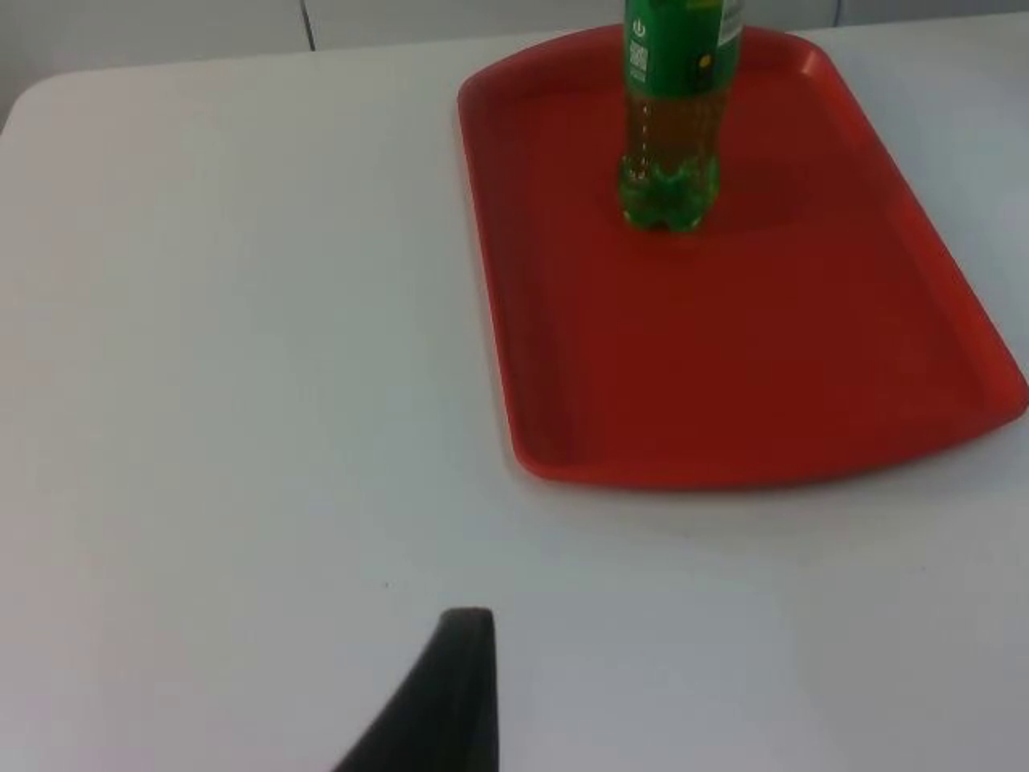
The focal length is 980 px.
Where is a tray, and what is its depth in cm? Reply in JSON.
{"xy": [754, 372], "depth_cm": 51.3}
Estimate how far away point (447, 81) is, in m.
0.699
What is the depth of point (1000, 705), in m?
0.400
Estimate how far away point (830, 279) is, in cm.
55.5
